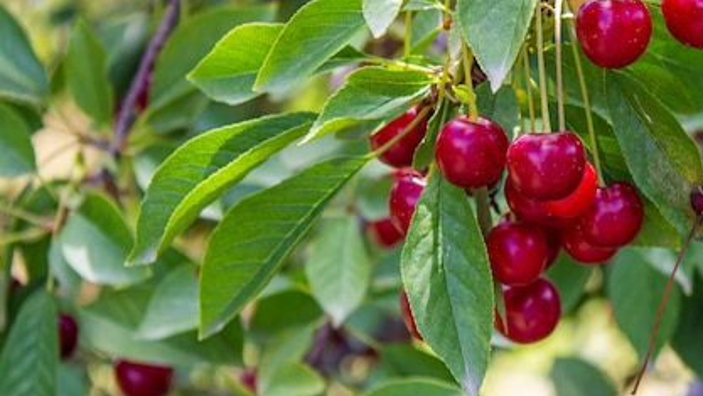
the dark red ripe cherry @ x=547, y=164 distance from viewpoint: 45.5 cm
depth at the green leaf @ x=450, y=282: 47.4 cm
range to the surface at x=241, y=268: 50.8 cm
depth reading for the surface at x=584, y=117: 51.7 cm
camera depth of the surface at x=506, y=155: 47.1 cm
the surface at x=220, y=83 distance to camera: 52.9 cm
